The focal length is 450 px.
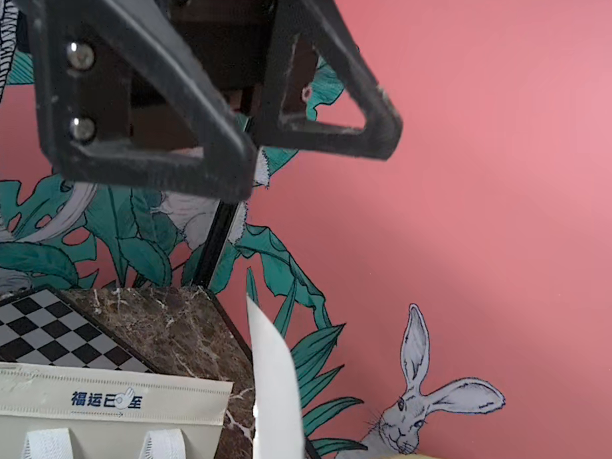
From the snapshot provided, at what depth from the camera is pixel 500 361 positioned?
56.2 cm

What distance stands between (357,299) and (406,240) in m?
0.121

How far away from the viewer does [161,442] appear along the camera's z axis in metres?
0.346

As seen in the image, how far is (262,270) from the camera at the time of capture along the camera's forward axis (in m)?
0.873

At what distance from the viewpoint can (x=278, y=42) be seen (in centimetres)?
19.0

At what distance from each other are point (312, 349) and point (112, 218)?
43.2cm

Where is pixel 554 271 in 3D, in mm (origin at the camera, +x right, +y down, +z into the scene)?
(287, 46, 529)

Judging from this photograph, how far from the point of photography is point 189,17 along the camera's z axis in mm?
159

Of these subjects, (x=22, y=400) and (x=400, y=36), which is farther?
(x=400, y=36)

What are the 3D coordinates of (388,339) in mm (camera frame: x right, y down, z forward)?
(122, 155, 669)

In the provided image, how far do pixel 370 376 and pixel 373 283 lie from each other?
0.134 meters

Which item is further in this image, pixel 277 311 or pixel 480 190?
pixel 277 311

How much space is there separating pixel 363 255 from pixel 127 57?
2.019 ft

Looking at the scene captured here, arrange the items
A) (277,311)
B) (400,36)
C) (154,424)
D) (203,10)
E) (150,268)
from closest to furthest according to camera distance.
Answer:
(203,10) < (154,424) < (400,36) < (277,311) < (150,268)

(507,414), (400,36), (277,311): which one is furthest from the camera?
(277,311)

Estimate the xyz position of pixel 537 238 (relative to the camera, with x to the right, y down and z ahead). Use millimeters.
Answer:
(274, 10, 544)

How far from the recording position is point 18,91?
629 millimetres

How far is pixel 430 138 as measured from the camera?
0.647 metres

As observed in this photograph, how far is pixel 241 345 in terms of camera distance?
0.865m

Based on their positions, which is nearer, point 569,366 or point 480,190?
point 569,366

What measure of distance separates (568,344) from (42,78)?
559 millimetres

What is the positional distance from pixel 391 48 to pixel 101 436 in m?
0.621

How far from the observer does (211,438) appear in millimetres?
381
